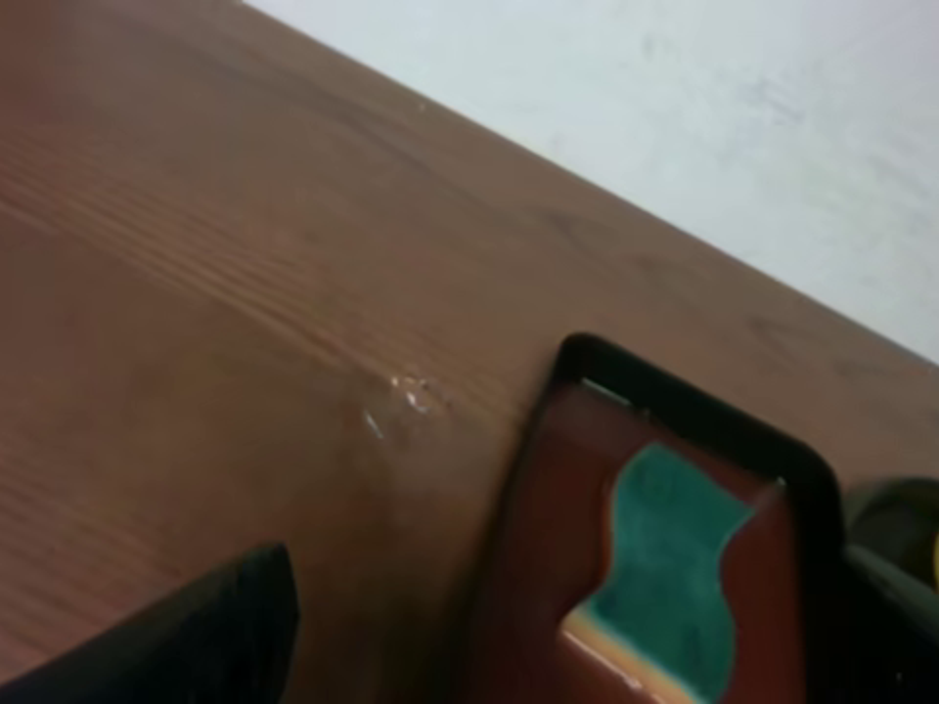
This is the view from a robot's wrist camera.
Whether the green sponge at pixel <654, 622> is to the gripper's right. (yes/no)
Answer: Yes.
What distance separates the green sponge at pixel <654, 622> from the camera, in cm? No need to be exact.
Answer: 28 centimeters.
